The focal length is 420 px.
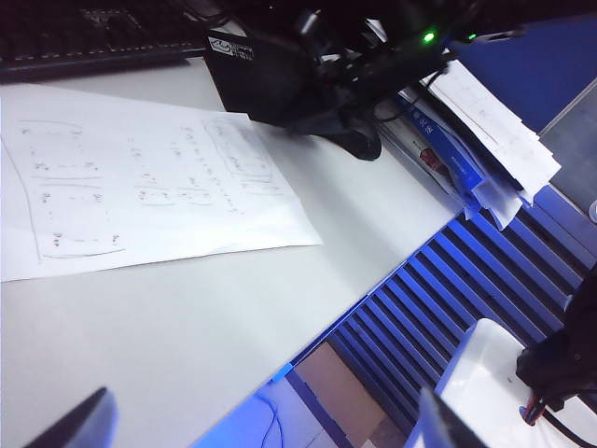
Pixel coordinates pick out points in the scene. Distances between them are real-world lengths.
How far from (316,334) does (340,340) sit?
39.20 inches

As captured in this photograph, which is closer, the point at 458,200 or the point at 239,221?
the point at 239,221

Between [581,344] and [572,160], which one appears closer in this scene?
[581,344]

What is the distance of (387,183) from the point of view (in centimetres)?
62.1

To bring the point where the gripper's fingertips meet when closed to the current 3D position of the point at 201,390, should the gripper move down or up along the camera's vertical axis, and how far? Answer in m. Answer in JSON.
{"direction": "down", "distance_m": 0.070}

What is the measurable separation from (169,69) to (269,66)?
19.1cm

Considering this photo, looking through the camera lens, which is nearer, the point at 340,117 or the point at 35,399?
the point at 35,399

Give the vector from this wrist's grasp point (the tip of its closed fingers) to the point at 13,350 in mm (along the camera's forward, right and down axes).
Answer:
(141, -154, 32)

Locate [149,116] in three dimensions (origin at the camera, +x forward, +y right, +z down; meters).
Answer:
(0.437, -0.161, -0.112)

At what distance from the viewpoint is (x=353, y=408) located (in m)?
1.211

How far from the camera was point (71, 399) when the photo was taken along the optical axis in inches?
9.27

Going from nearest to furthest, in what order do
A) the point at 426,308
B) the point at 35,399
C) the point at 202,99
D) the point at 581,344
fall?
the point at 35,399
the point at 581,344
the point at 202,99
the point at 426,308

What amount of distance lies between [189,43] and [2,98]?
0.228 meters

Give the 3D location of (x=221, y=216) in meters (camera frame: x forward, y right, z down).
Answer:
(0.393, -0.079, -0.008)

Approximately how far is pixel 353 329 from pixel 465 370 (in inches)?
34.67

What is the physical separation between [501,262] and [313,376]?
59.8 cm

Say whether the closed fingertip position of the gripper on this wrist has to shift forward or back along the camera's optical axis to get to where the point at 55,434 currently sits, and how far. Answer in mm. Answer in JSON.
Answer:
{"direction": "back", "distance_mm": 18}

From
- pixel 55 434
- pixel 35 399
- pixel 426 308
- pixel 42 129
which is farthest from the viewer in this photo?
pixel 426 308

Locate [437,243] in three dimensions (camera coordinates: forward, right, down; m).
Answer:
(1.058, 0.328, 0.045)

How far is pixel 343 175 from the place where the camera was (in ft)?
1.865

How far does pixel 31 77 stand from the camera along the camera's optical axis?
0.382 metres

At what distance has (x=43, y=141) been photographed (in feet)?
1.129

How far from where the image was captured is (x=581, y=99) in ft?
2.681

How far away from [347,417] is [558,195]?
0.782m

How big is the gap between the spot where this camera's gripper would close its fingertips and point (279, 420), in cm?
109.2

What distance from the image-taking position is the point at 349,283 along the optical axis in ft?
1.398

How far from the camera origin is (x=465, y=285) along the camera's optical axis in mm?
1039
